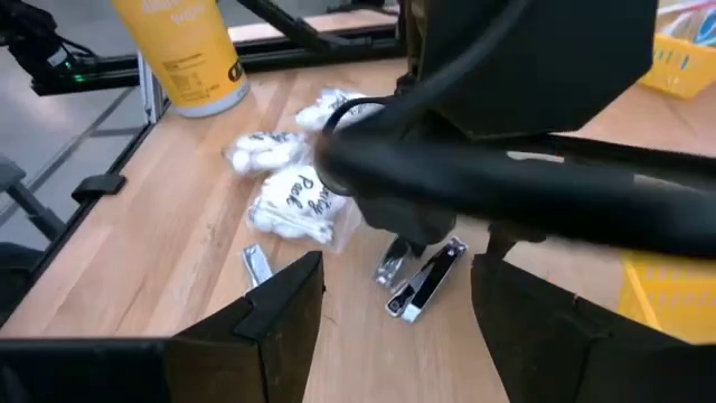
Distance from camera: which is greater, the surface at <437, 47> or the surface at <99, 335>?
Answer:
The surface at <99, 335>, it's more distant.
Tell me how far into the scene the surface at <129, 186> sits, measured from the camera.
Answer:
That's 41.3 centimetres.
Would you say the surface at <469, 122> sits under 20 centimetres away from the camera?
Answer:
Yes
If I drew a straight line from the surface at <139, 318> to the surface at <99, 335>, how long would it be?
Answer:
The distance is about 3.3 centimetres.
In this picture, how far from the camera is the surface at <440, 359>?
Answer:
Approximately 23.6 centimetres.
